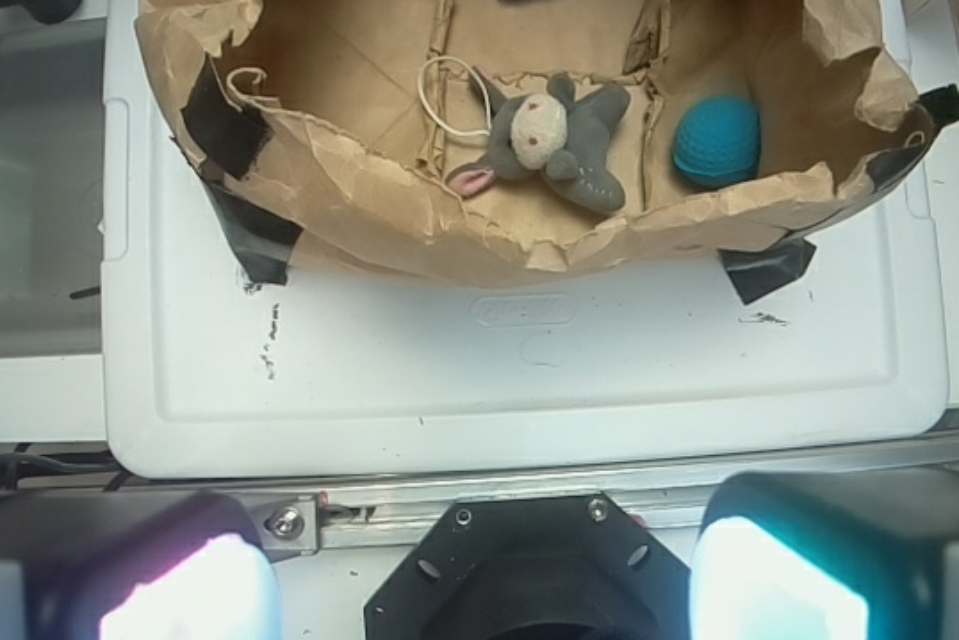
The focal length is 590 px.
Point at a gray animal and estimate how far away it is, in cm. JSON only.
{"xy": [553, 139], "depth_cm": 24.8}
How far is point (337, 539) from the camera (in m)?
0.28
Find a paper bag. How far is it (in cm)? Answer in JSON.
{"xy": [366, 209], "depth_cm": 15.9}
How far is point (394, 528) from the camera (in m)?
0.27
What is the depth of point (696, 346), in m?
0.28
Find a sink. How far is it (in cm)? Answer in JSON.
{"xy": [8, 209], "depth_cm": 36.9}
